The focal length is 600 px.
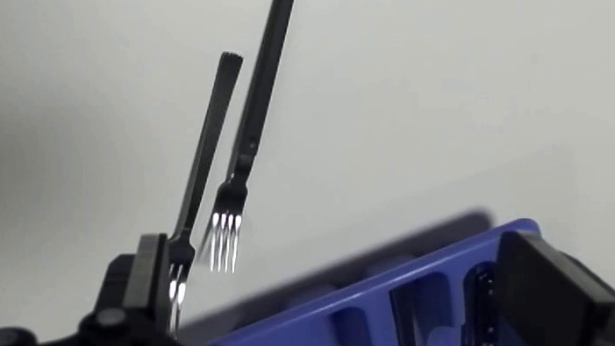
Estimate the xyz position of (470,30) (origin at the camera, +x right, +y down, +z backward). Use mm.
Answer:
(110, -98, -439)

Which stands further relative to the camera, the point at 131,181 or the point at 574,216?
the point at 574,216

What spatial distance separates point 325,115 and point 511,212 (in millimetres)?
194

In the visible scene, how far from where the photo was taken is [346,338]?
0.486 metres

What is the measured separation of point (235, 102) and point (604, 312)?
0.291 meters

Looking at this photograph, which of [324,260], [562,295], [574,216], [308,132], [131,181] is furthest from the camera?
[574,216]

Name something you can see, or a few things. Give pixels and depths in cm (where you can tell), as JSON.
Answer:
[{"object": "blue cutlery tray", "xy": [315, 332]}, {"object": "slimmer fork", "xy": [209, 138], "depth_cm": 38.8}, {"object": "black-handled fork", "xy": [266, 77], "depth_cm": 38.6}]

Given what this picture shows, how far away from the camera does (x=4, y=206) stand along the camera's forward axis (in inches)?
13.85

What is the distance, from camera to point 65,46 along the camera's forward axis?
1.097ft

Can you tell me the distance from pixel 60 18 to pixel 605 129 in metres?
0.425

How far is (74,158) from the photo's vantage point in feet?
1.179

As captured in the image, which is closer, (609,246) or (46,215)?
(46,215)

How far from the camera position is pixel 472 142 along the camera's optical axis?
1.560 feet

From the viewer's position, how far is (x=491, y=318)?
0.535 meters

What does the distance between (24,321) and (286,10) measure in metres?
0.270

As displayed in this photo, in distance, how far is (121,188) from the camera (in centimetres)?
37.9

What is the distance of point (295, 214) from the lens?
0.438m

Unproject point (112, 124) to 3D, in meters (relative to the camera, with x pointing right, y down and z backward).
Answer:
(-0.121, -0.030, -0.361)
